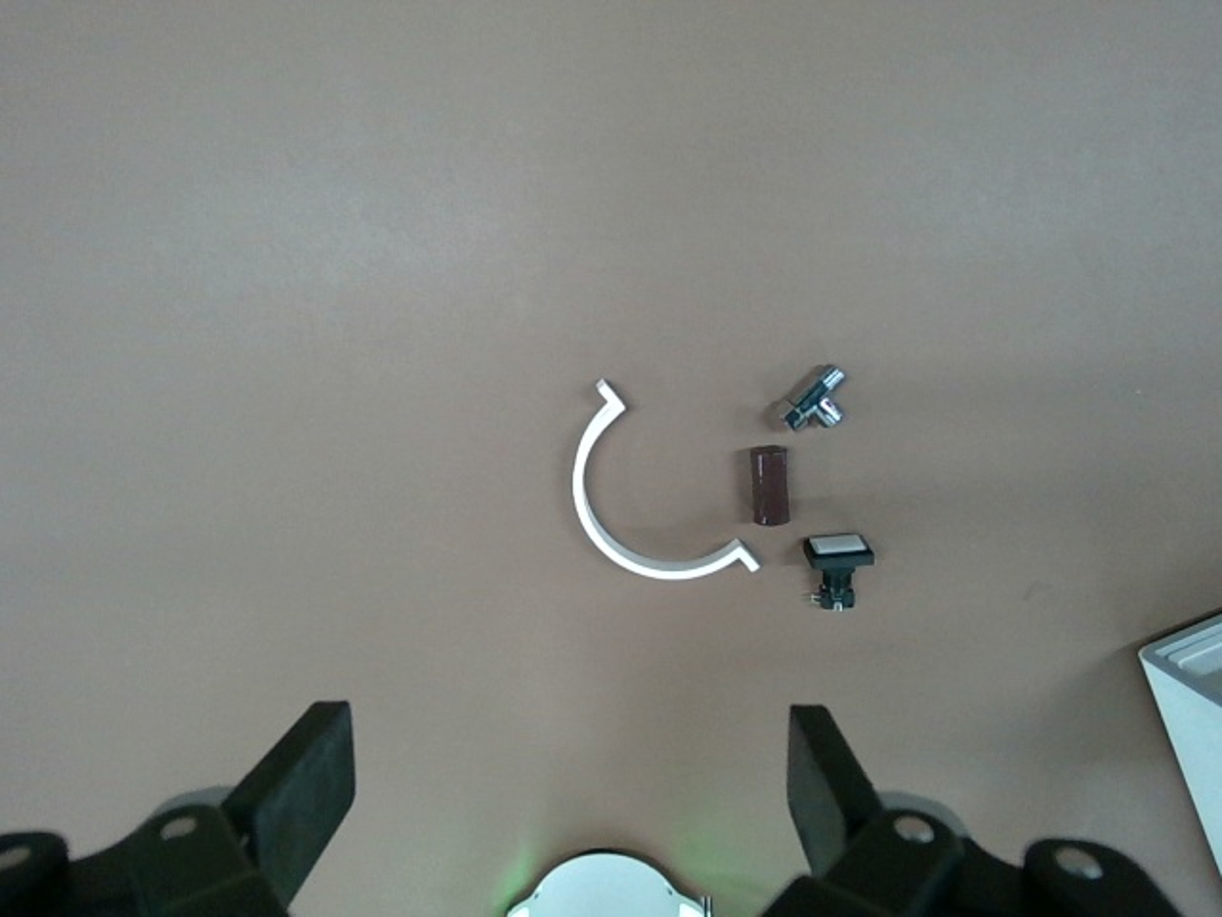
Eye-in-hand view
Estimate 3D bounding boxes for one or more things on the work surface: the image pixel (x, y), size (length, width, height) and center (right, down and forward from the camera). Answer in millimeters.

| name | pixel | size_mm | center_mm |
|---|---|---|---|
| dark brown cylinder | [768, 465] | [63, 28, 24] | [128, 20, 603] |
| black plastic mount | [837, 558] | [63, 50, 33] | [187, 96, 614] |
| white curved plastic part | [652, 568] | [198, 91, 23] | [24, 40, 609] |

